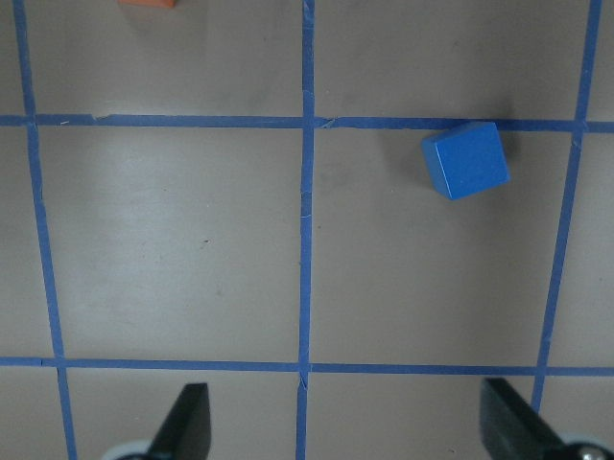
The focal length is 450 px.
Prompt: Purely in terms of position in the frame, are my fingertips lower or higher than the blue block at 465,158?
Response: lower

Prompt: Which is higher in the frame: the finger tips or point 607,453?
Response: the finger tips

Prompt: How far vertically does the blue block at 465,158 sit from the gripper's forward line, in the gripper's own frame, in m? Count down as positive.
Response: -0.092

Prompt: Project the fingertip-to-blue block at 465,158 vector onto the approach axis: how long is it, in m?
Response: 0.200

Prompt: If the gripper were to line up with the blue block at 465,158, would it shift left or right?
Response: right

